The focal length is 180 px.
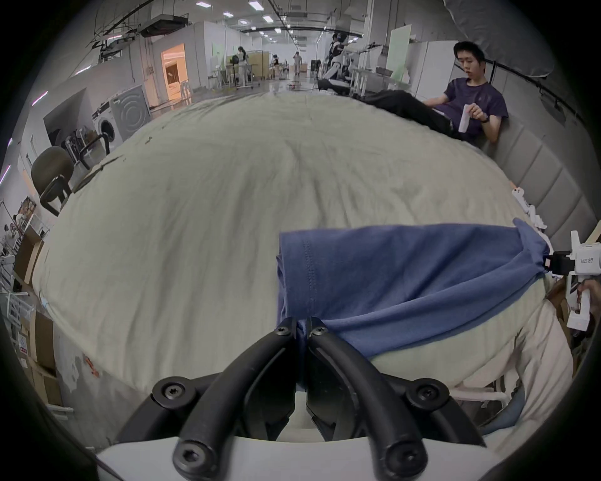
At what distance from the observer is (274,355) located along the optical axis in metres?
0.071

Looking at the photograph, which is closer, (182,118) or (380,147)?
(380,147)

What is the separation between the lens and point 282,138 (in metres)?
0.283

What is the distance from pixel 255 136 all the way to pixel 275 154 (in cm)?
8.3

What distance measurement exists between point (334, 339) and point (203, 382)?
6.3 centimetres

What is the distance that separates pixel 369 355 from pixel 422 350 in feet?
0.183

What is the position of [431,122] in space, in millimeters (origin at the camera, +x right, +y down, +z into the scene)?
(609, -556, 562)

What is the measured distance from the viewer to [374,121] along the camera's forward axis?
39.3 centimetres

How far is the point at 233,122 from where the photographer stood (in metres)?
0.331

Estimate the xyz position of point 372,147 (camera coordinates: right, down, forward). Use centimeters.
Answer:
(13.3, -17.5, 28.7)

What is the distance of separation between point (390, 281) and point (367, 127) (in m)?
0.382

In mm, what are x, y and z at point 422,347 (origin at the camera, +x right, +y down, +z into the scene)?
(110, 96, 118)

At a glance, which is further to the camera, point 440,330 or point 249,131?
point 249,131

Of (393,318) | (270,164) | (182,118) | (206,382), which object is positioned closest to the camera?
(206,382)

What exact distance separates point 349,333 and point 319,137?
12.63 inches

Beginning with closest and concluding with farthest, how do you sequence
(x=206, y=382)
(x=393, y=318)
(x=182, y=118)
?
(x=206, y=382)
(x=393, y=318)
(x=182, y=118)

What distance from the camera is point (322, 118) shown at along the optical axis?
0.361 metres

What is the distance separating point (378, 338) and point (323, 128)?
0.372m

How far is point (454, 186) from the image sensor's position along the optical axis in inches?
9.88

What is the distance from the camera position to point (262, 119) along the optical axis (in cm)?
34.2

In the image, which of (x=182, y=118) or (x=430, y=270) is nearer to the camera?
(x=430, y=270)

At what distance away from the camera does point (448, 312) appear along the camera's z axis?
0.116 m

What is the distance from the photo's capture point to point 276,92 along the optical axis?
569 mm
